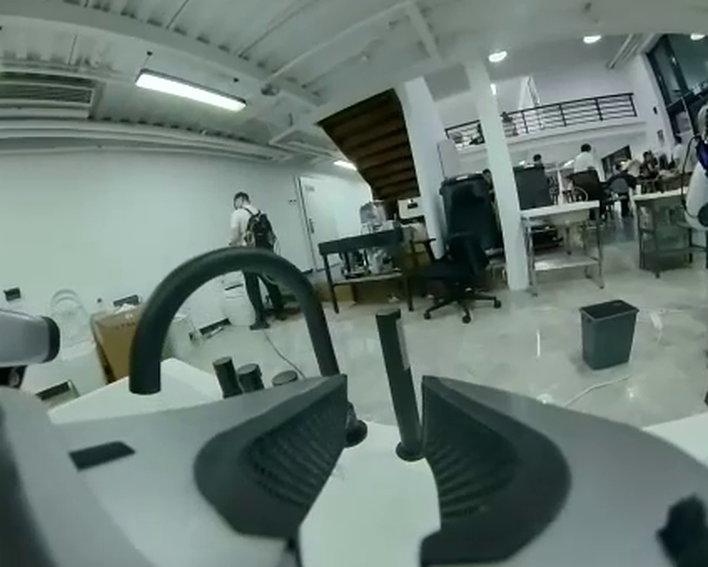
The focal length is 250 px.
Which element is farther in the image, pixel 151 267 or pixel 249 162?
pixel 249 162

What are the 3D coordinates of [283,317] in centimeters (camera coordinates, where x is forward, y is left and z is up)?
(348.7, 98.3, -48.0)

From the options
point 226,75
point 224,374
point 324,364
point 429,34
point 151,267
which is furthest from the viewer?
point 151,267

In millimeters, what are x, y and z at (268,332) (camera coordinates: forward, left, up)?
(2993, 1031, -597)

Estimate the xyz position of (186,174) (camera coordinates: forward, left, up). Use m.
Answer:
(3.123, 2.451, 1.501)

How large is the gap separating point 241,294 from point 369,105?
10.935 ft

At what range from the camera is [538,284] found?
7.653ft

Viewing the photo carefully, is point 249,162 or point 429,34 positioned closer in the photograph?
point 429,34

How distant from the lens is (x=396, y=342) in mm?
265

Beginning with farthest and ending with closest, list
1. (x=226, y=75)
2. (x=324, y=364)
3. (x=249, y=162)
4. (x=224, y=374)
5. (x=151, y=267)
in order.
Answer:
1. (x=249, y=162)
2. (x=151, y=267)
3. (x=226, y=75)
4. (x=224, y=374)
5. (x=324, y=364)

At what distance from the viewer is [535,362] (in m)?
1.221

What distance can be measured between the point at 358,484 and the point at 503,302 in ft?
7.684

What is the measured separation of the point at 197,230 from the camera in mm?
3324

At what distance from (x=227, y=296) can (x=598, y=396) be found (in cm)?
392.7

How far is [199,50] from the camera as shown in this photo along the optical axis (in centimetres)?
156.7

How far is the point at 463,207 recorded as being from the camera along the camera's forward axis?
230.8 centimetres

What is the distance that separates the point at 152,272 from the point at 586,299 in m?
4.676

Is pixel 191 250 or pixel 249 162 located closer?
pixel 191 250

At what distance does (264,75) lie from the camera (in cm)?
222.0

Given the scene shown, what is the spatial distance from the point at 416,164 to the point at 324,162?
3238mm

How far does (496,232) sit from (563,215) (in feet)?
2.561

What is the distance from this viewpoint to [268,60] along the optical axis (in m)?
2.108

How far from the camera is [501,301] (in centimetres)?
220.9
